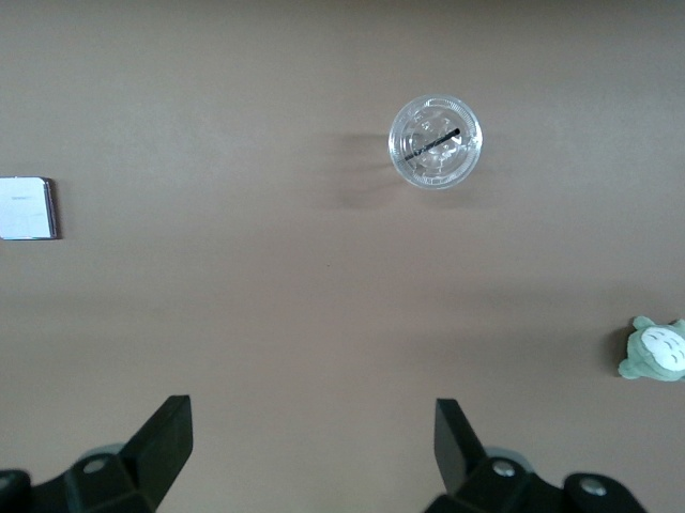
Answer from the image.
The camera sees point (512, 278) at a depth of 23.7 inches.
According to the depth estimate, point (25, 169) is 22.9 inches from the camera.
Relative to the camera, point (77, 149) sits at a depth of 22.7 inches.
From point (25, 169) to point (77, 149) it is 3.2 inches.
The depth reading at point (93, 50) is 21.9 inches.
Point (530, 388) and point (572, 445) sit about 4.7 inches from each other.
